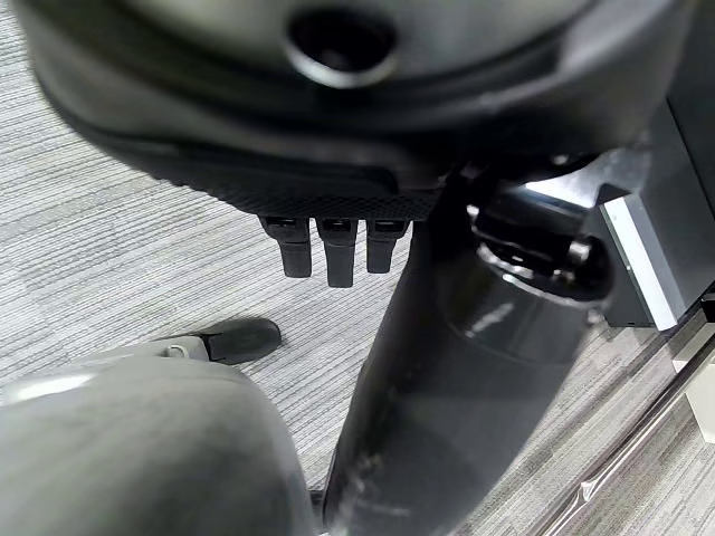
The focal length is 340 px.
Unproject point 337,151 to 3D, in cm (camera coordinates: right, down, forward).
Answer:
(-0.6, -2.3, 6.1)

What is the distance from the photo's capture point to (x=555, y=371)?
2.86 inches

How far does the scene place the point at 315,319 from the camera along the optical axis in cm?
61.1

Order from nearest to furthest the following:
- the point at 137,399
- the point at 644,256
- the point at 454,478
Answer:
the point at 454,478 → the point at 137,399 → the point at 644,256

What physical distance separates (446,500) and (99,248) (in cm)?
60.0

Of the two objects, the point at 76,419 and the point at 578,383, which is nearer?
the point at 76,419

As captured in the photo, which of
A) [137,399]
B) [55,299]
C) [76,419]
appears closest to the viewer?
[76,419]

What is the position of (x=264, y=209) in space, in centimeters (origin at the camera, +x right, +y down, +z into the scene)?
(-2.9, -1.9, 9.0)

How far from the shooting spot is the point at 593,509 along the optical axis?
827 millimetres

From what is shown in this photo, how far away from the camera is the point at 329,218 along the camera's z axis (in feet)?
0.316

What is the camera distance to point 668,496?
3.039ft

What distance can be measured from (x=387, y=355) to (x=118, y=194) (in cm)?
60.0

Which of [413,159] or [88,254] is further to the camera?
[88,254]

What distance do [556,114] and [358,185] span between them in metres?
0.040

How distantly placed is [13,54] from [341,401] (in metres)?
0.728

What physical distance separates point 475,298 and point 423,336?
14 millimetres

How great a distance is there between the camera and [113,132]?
0.207 feet

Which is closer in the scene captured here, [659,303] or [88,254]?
[88,254]

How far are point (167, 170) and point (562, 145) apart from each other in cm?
7.7

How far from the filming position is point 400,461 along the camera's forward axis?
0.088m

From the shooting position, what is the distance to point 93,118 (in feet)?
0.207

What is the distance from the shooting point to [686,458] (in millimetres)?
956

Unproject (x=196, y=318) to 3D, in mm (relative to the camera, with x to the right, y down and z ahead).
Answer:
(-282, 58, 545)
